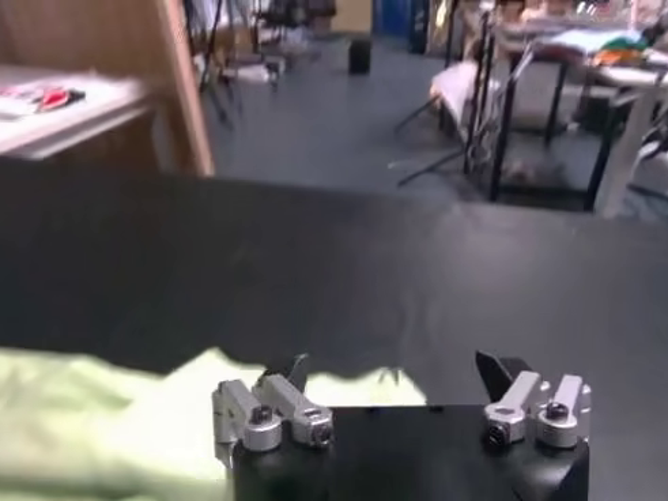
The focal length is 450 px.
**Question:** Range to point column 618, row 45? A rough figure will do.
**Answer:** 56 in.

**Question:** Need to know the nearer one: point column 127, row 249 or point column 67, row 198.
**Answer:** Point column 127, row 249.

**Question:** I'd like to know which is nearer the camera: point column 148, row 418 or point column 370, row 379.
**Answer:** Point column 148, row 418.

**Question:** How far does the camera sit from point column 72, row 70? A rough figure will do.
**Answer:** 59 in.

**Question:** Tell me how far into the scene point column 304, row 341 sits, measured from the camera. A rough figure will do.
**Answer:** 15 in.

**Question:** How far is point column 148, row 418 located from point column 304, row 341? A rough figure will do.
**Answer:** 5 in.

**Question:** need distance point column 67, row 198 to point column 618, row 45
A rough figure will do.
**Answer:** 64 in.

